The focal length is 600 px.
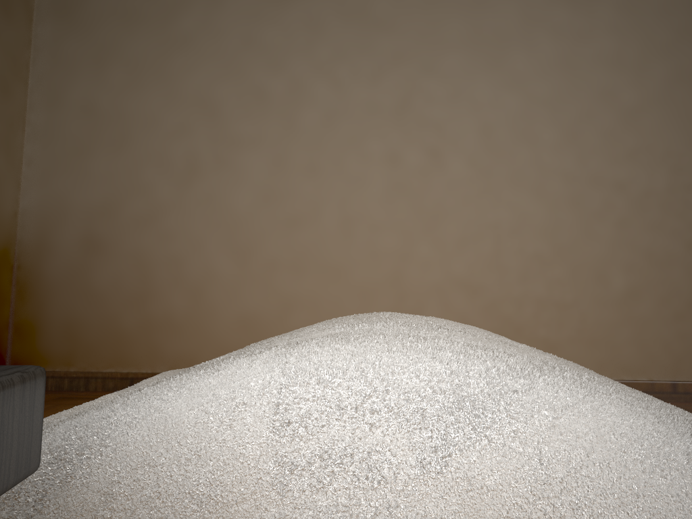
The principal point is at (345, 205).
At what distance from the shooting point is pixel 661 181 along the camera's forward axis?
119 inches

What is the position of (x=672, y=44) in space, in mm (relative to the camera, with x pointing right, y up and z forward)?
(1701, 837, 3106)

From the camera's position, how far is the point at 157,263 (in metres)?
3.19

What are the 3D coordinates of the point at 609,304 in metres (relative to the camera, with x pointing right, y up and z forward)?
(1.31, -0.49, 2.96)

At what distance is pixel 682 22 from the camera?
3.12 meters

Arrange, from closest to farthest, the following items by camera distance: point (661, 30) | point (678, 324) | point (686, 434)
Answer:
point (686, 434) < point (678, 324) < point (661, 30)

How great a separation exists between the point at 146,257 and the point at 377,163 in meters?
1.33

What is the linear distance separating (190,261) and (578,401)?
2.97 m

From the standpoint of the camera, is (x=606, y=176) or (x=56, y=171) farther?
(x=56, y=171)

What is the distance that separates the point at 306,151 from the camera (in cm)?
320

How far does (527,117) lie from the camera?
3120mm

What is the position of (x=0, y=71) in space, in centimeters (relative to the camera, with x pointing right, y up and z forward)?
(-182, 71, 315)

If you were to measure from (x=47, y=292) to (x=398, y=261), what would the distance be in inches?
74.5

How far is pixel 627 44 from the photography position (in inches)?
123

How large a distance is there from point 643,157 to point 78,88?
3.07 meters

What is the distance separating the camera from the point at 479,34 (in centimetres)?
320

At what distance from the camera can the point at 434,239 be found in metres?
3.08

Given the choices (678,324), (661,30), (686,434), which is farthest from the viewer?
(661,30)

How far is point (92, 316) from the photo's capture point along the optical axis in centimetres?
318

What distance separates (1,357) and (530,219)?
2.85 meters

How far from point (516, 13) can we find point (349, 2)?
90 centimetres

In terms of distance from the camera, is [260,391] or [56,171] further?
[56,171]

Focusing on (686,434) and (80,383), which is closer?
(686,434)
